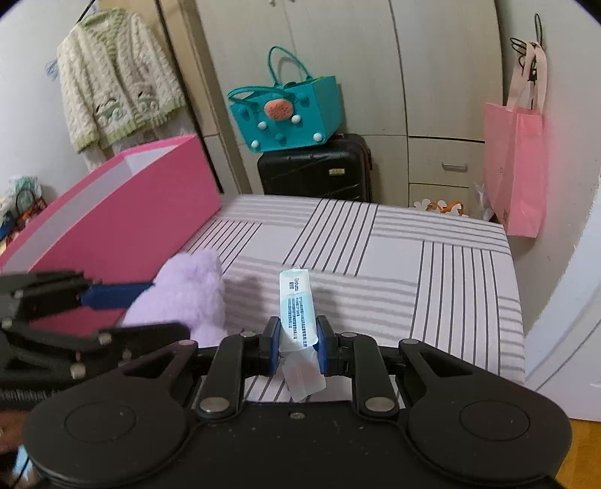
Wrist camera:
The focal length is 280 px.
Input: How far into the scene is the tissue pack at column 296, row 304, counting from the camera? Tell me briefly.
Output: About 147mm from the camera.
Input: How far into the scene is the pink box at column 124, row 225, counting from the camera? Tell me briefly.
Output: About 236mm from the camera.
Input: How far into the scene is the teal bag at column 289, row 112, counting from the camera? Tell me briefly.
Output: About 726mm from the camera.
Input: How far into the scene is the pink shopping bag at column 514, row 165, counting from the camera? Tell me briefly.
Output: About 399mm from the camera.
